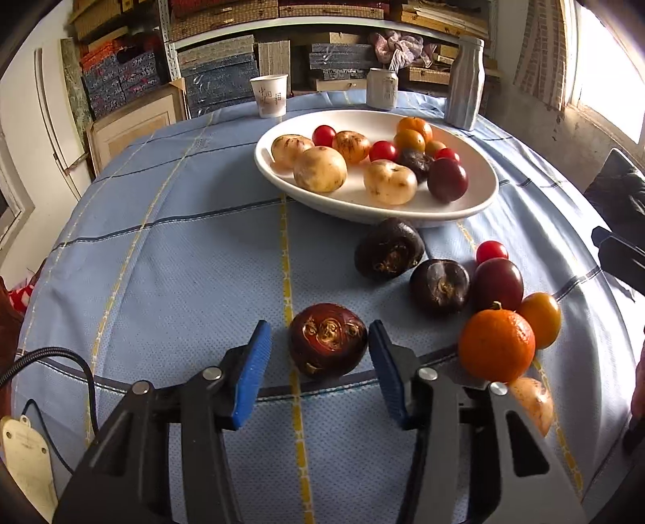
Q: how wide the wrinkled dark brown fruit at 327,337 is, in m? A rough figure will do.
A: 0.04 m
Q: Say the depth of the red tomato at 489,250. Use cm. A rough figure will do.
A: 15 cm
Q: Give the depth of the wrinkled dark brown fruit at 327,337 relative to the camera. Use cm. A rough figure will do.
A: 11 cm
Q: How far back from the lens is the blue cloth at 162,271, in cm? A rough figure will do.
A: 17 cm
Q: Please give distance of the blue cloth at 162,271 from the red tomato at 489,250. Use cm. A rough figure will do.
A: 26 cm
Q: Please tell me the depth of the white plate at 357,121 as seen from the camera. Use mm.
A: 309 mm
